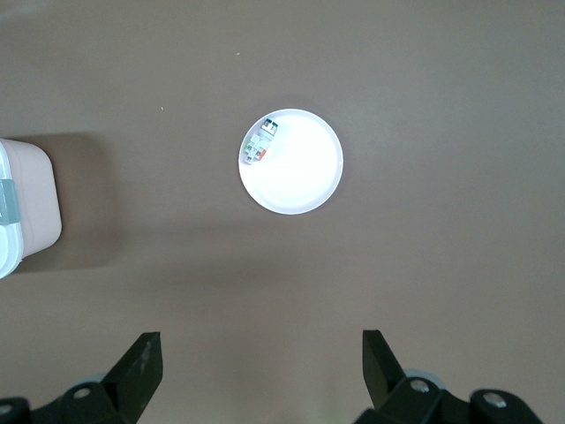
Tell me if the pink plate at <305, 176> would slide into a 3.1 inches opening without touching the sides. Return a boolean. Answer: False
